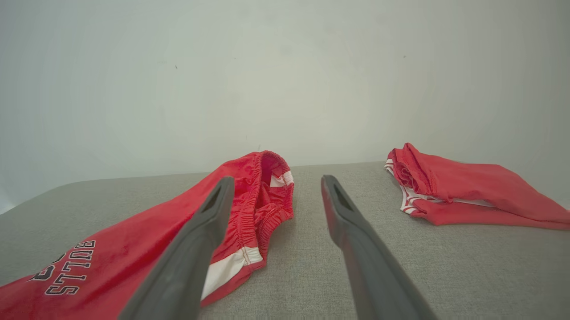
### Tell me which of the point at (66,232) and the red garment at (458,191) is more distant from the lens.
the point at (66,232)

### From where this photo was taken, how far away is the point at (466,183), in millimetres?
291 mm

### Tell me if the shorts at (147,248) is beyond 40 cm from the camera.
no

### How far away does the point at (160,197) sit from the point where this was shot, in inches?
15.9 in

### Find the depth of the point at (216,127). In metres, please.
0.631 m

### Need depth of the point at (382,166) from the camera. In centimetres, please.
43.8 cm

